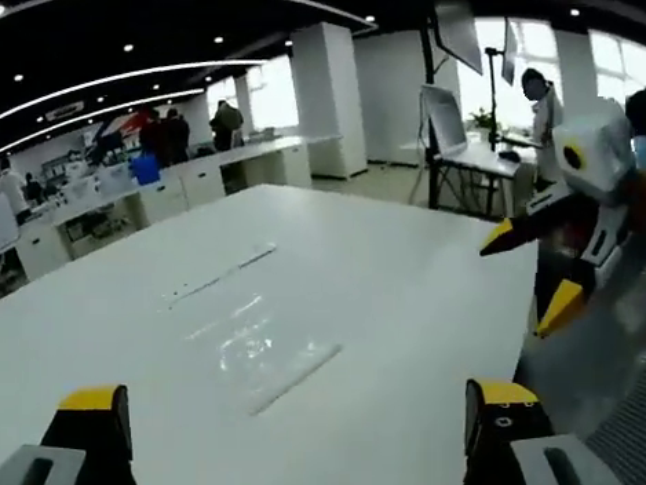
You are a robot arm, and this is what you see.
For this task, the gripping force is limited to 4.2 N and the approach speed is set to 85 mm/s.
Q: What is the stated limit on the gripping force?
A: 4.2 N
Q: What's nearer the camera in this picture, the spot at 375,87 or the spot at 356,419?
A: The spot at 356,419.
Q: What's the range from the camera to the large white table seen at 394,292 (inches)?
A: 20.1 in.
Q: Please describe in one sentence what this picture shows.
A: A robot gripper with yellow-tipped fingers faces a white table bearing a transparent plastic item, with another robotic gripper to the right and several people in a bright, open room behind.
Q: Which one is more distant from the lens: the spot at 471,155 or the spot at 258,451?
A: The spot at 471,155.
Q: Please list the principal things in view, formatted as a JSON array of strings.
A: ["white table", "transparent plastic item", "yellow-tipped gripper fingers", "second robotic gripper", "people", "windows", "ceiling lights", "white counters", "blue container", "pillar"]
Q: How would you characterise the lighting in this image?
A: The windows are overexposed, while the ceiling and the people in the background appear dark.
